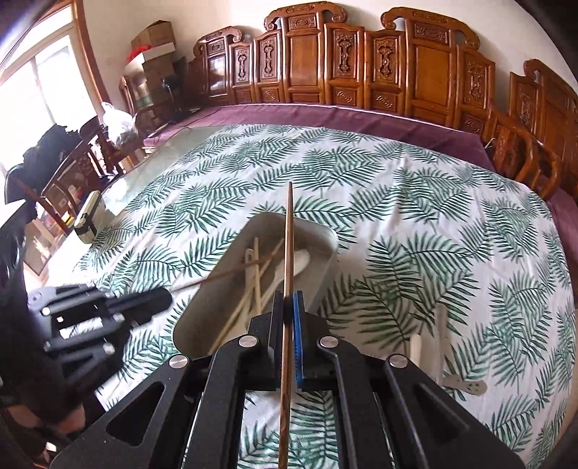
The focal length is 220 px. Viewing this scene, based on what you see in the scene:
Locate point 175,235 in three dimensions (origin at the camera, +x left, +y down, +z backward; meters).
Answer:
(0.210, -0.016, -0.380)

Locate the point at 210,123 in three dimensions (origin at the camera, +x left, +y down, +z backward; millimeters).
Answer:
(458, -717, -1130)

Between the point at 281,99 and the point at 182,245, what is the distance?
1.220 metres

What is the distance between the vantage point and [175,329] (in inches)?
8.18

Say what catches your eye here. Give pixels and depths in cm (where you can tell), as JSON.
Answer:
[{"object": "small box", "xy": [88, 218]}, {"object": "pale metal tray", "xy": [318, 277]}, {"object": "long brown chopstick", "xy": [289, 231]}, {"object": "light wooden chopstick", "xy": [216, 276], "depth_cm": 25.8}, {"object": "white-handled utensil", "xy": [415, 348], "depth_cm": 20.3}, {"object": "white spoon", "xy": [302, 261], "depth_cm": 29.3}]

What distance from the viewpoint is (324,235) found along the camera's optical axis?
272 mm

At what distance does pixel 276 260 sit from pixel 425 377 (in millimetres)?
255

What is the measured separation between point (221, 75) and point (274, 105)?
1.945 ft

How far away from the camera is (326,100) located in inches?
41.52

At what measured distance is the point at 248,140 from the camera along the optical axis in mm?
585

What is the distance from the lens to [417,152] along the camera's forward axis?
447 mm

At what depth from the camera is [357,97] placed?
3.132 feet

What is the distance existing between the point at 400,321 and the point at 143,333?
0.352 meters

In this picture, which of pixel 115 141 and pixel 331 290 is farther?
pixel 115 141

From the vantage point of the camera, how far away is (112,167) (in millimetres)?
1062

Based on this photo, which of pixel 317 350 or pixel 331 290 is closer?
pixel 317 350

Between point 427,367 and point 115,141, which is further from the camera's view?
point 115,141

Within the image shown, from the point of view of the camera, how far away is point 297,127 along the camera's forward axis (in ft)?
1.948
